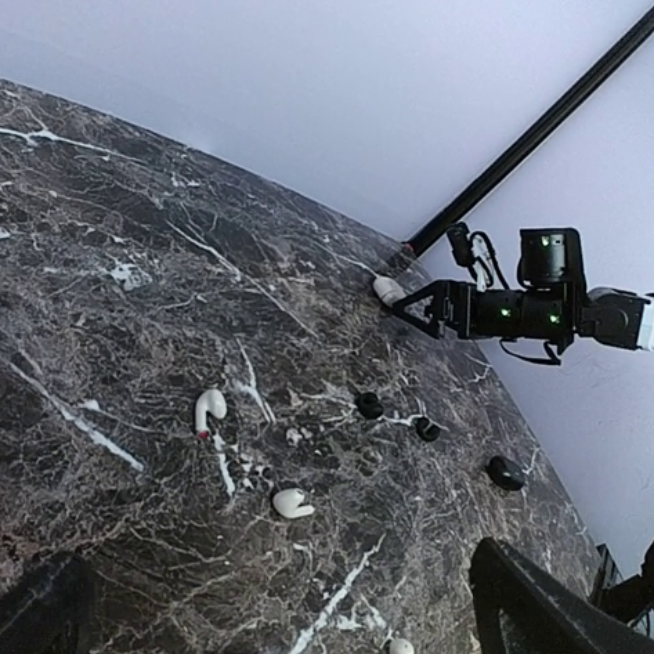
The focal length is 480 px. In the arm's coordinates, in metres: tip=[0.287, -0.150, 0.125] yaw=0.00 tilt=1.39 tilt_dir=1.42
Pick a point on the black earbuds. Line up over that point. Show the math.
Black earbuds: pixel (367, 407)
Spot straight below the gripper: (96, 651)
Error right in the image: about 0.179 m
Error up in the image: about 0.232 m
Image right, in the arm's axes = (cos(yaw), sin(yaw)) = (cos(0.00), sin(0.00)) = (1.000, 0.000)
Image up, in the arm's axes = (-sin(yaw), cos(yaw)) = (0.000, 1.000)
Move = error right * image right + error up * image up = 0.179 * (1.000, 0.000) + 0.232 * (0.000, 1.000) = (0.179, 0.232) m
New position = tip + move = (0.287, -0.150) + (0.179, 0.232) = (0.466, 0.082) m
Distance to move = sqrt(0.179^2 + 0.232^2) = 0.293 m
Lined up already (within 0.02 m)? 0.293 >= 0.02, so no
